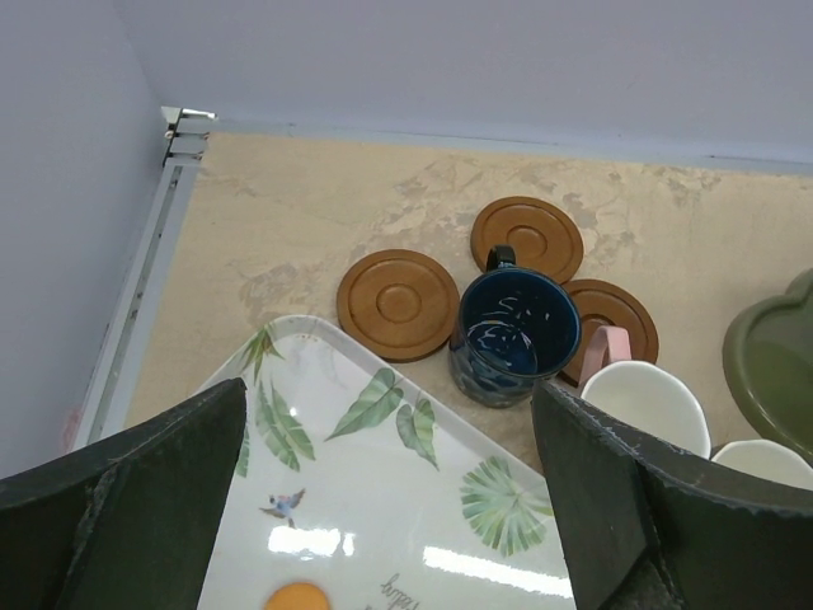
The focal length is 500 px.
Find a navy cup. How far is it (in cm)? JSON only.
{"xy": [517, 329], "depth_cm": 41.3}
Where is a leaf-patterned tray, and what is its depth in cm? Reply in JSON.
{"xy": [369, 494], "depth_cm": 36.7}
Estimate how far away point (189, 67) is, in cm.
50.9
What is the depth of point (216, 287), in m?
0.443
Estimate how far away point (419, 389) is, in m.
0.399
